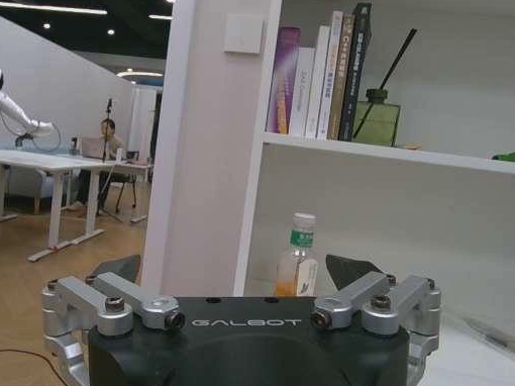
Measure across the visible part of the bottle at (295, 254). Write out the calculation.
Real span ≈ 5.7 cm
Edges: (282, 254), (313, 256)
Apparent span = √((313 − 282)² + (256 − 254)²) = 31 px
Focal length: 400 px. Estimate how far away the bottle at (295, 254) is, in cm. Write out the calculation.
Distance from the camera = focal length × real span / apparent span = 400 × 5.7 / 31 = 73.5 cm
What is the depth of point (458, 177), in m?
0.885
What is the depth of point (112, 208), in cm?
522.6
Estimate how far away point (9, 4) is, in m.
6.369
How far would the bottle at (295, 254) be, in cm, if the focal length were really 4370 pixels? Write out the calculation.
Distance from the camera = focal length × real span / apparent span = 4370 × 5.7 / 31 = 803.5 cm
